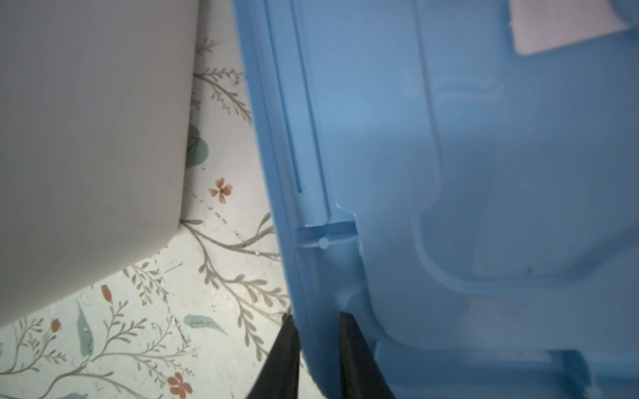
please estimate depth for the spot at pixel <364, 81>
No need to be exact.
8 centimeters, roughly.
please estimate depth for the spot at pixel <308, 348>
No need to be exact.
9 centimeters, roughly.
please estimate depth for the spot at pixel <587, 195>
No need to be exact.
7 centimeters, roughly.
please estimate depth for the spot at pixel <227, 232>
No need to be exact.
11 centimeters, roughly.
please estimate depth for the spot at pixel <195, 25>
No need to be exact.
9 centimeters, roughly.
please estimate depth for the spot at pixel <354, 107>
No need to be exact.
8 centimeters, roughly.
